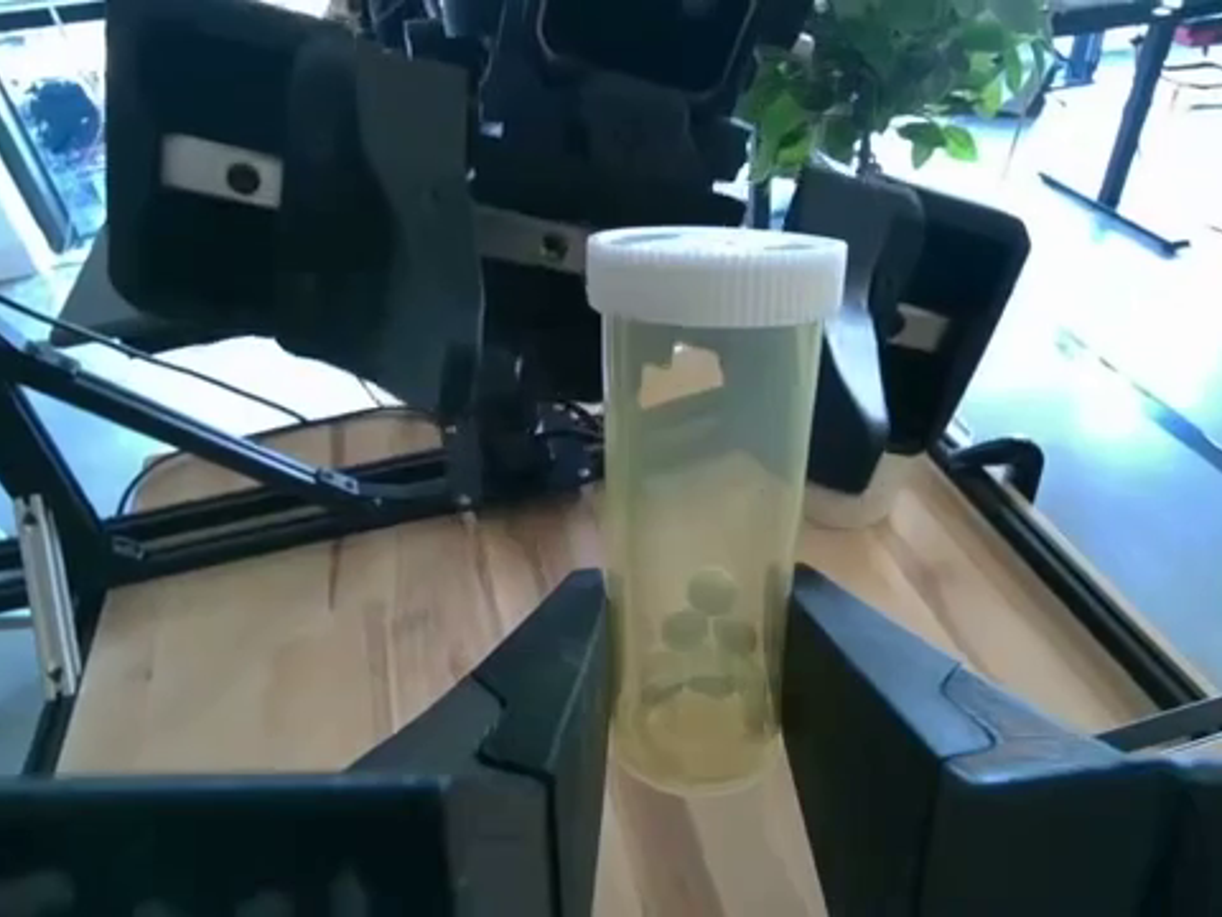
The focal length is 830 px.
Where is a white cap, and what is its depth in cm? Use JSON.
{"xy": [678, 276], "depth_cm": 7.9}
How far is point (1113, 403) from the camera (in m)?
2.239
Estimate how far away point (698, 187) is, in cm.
16.1
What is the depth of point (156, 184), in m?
0.146
